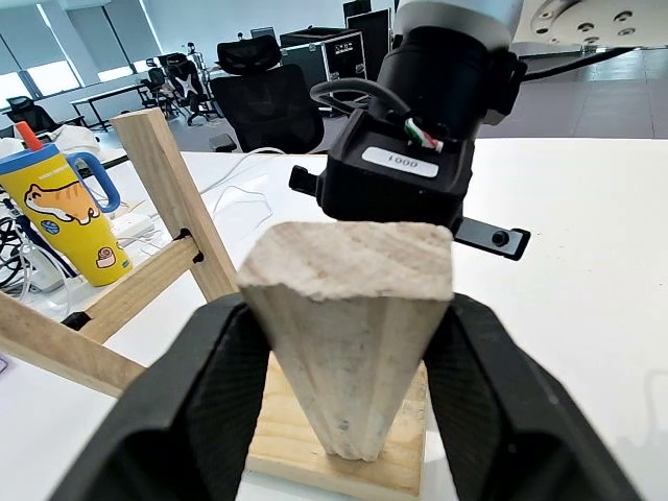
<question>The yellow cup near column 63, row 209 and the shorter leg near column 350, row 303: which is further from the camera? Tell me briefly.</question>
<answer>The yellow cup, by depth.</answer>
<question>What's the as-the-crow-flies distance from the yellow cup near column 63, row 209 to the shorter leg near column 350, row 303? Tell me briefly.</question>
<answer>It comes to 0.550 meters.</answer>
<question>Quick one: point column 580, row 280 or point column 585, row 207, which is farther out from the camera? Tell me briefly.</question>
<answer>Point column 585, row 207 lies farther out.</answer>
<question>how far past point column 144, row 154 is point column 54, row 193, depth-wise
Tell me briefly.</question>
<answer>It's 0.216 meters deeper.</answer>
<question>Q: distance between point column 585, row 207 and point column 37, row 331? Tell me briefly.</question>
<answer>My estimate is 0.567 meters.</answer>
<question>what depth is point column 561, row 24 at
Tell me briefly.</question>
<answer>I'd say 0.166 meters.</answer>
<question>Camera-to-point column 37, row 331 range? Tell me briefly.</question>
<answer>0.144 meters or so.</answer>
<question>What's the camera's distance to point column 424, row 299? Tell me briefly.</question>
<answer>0.063 meters or so.</answer>
